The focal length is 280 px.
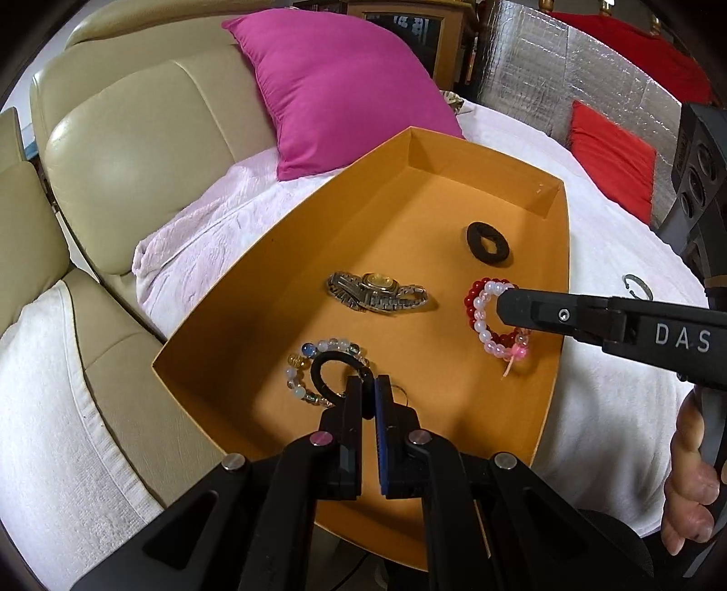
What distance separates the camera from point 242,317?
18.3 centimetres

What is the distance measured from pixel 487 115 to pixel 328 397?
0.733 metres

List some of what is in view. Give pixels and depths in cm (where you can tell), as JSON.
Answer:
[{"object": "black ring", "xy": [328, 378]}, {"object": "pale bead bracelet", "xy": [296, 369]}, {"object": "orange tray", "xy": [459, 200], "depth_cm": 28.9}, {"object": "pink-and-white bead bracelet", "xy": [485, 331]}]

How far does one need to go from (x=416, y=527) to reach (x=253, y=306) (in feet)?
0.599

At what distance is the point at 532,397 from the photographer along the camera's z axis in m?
0.137

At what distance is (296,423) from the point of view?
0.161m

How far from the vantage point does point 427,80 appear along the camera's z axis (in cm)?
37.4

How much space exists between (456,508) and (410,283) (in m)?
0.183

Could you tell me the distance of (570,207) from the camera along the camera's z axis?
1.149 feet

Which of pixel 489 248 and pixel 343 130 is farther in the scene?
pixel 343 130

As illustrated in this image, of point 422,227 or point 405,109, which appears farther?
point 405,109

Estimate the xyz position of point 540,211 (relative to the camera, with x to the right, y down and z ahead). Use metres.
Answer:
(0.218, -0.123, 0.274)

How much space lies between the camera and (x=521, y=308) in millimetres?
118

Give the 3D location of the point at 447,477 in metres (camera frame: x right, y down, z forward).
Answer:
(0.022, 0.043, 0.061)

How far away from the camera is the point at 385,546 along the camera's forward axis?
0.095 metres

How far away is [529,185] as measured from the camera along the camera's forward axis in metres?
0.261

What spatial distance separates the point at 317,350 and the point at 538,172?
302 millimetres

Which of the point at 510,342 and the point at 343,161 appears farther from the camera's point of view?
the point at 343,161
